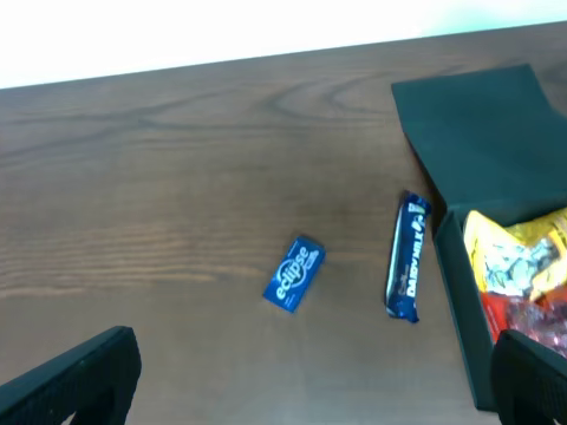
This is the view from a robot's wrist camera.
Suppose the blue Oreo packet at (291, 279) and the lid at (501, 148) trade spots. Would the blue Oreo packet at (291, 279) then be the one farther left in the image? No
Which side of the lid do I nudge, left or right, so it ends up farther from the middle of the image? Left
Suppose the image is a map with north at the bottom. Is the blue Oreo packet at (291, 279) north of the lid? Yes
